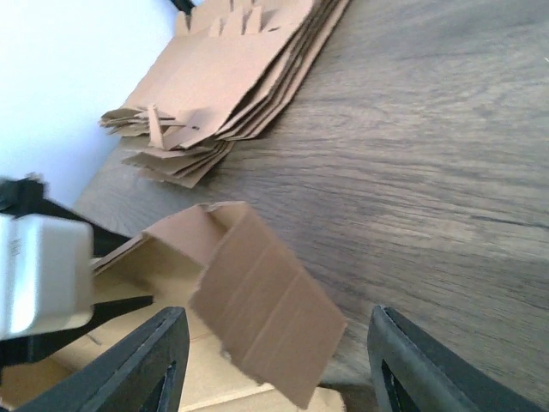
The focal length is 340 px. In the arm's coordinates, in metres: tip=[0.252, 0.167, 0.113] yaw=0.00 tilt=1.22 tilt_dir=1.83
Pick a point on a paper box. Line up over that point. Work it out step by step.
Paper box: at (263, 322)
Going straight down, the gripper lands at: (404, 392)
Gap right in the image ≈ -0.037 m
Gap up in the image ≈ 0.023 m
Image right, in the arm's axes = (cos(yaw), sin(yaw)) = (cos(0.00), sin(0.00)) = (1.000, 0.000)
Image up, in the arm's axes = (-sin(yaw), cos(yaw)) = (0.000, 1.000)
Move = gap right × image right + gap up × image up = -0.037 × (1.000, 0.000) + 0.023 × (0.000, 1.000) = (-0.037, 0.023) m
Goal = tip + move = (0.252, 0.167) + (-0.037, 0.023) = (0.215, 0.190) m
Distance to move = √((-0.037)² + 0.023²) = 0.044 m
Lined up before the move (within 0.02 m)? 0.044 ≥ 0.02, so no
